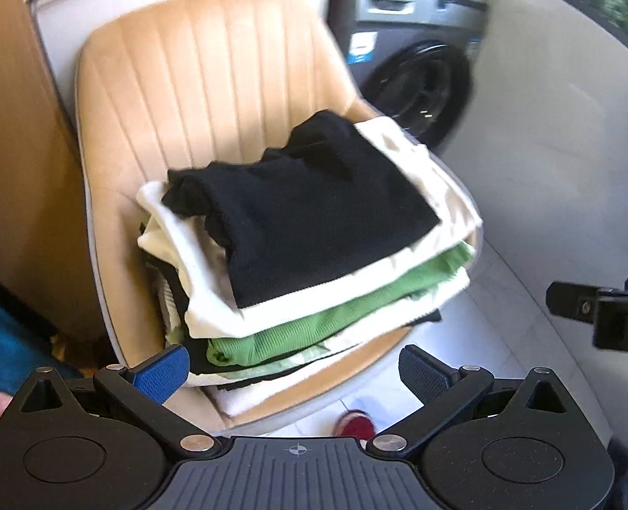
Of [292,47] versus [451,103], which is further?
[451,103]

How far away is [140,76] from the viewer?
14.09 inches

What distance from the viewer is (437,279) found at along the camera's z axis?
1.467 feet

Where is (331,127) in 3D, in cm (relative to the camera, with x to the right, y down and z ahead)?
(2.7, -19.4, 47.3)

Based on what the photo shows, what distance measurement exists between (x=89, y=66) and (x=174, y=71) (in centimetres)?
12.7

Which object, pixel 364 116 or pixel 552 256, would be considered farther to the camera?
pixel 552 256

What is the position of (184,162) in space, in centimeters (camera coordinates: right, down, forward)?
(-20.7, -15.2, 48.8)

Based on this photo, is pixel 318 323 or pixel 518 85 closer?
pixel 318 323

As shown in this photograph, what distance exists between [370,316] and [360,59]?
56.7cm

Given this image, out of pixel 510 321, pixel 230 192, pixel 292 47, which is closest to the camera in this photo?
pixel 230 192

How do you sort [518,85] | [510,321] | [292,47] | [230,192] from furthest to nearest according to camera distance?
[510,321] → [518,85] → [292,47] → [230,192]

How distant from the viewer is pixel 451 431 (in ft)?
0.199

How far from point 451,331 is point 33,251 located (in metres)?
1.192

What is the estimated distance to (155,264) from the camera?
36.5 centimetres

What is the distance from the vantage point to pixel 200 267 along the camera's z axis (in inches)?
12.23

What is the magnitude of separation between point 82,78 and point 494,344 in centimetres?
130.2

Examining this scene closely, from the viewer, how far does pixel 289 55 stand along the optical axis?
0.483 meters

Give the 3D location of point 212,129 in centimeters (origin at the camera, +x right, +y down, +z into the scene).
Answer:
(-16.4, -20.8, 49.7)

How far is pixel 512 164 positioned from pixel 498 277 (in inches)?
17.34

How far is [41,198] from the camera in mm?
422

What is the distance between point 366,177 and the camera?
418 millimetres

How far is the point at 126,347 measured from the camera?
0.303 meters

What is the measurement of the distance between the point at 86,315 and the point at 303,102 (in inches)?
31.33
